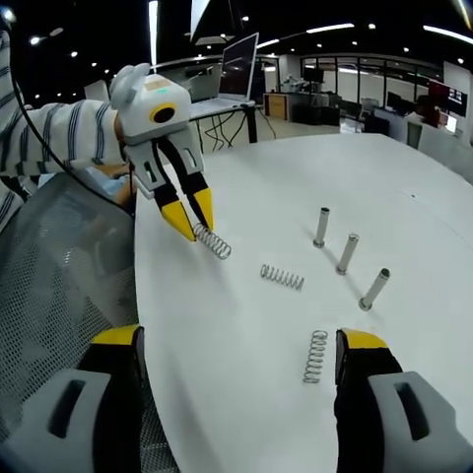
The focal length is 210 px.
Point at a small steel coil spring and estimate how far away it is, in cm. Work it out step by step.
Position in the image: (281, 276)
Opposite edges: (261, 269), (302, 284)
Span in pixels = √((302 − 261)² + (284 − 269)²) = 44 px
True span ≈ 5.3 cm
Distance = focal length × true span / span in pixels = 210 × 5.3 / 44 = 25.3 cm
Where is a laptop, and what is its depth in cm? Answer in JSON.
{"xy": [237, 98], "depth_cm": 57.8}
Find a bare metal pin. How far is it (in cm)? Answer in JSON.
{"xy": [367, 301], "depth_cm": 19.1}
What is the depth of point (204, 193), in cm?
22.5
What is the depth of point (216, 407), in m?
0.142
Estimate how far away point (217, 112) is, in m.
0.532
